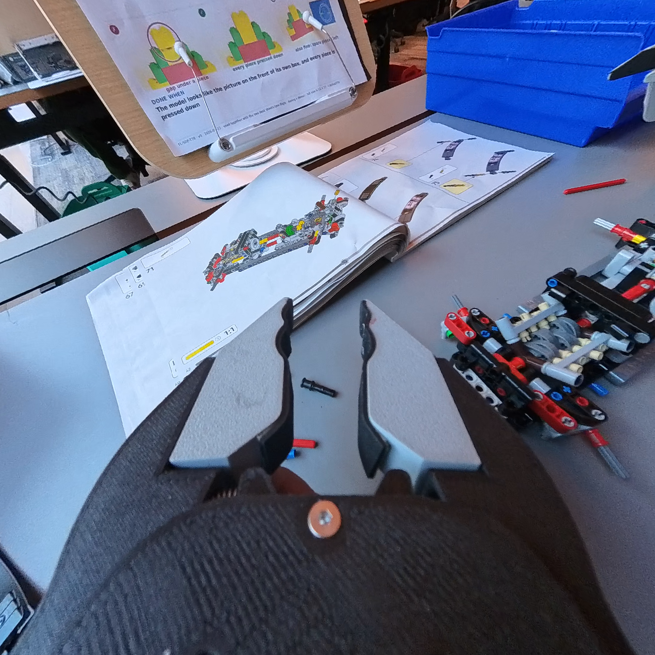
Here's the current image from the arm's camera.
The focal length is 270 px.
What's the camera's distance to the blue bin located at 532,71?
341 mm.
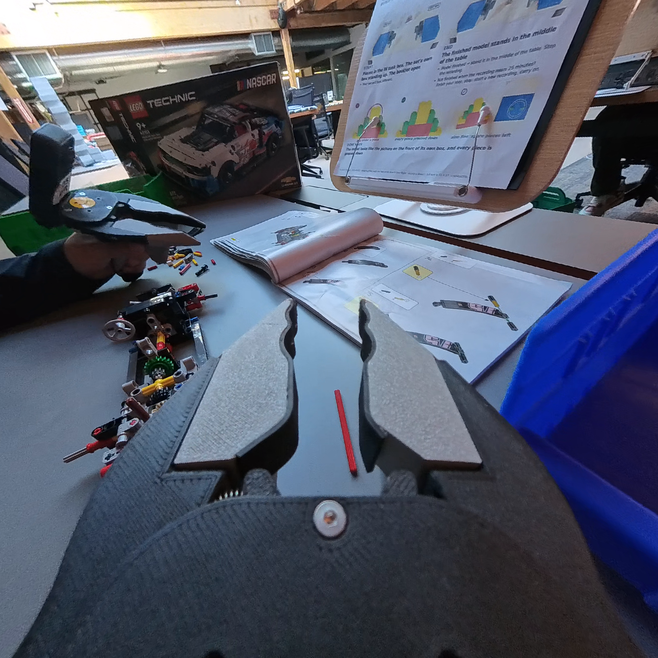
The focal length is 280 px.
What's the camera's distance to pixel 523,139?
291 mm.
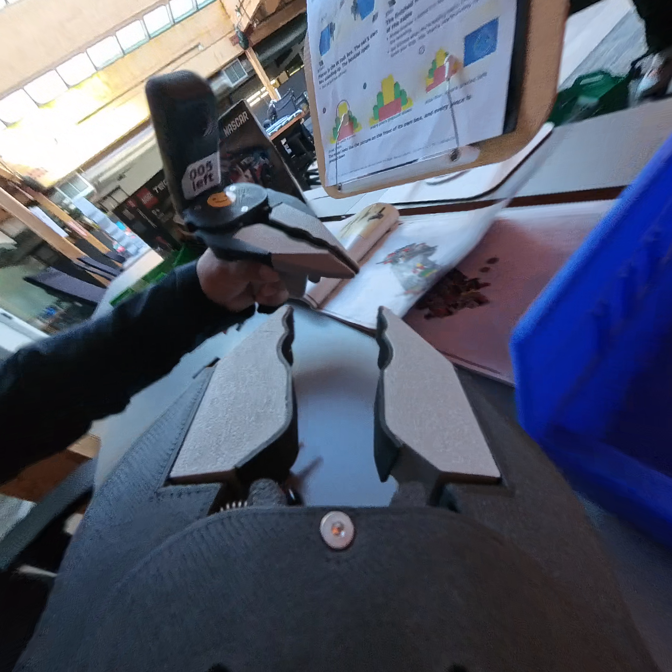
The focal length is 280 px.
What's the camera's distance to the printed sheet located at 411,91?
326 mm.
